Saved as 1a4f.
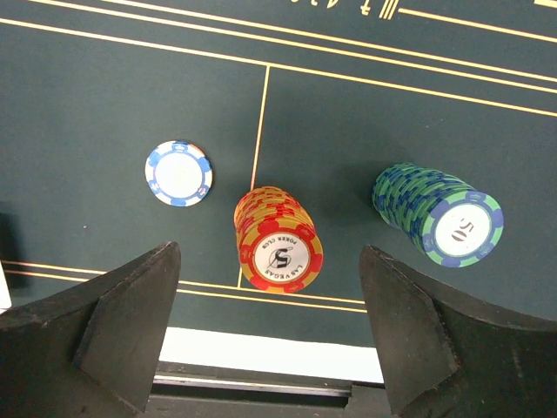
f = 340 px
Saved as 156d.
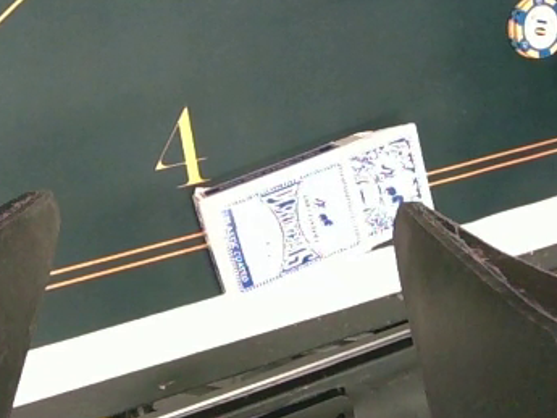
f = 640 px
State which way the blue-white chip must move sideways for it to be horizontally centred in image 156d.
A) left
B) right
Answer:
A)
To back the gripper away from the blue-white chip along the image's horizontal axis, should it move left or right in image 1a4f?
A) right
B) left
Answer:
A)
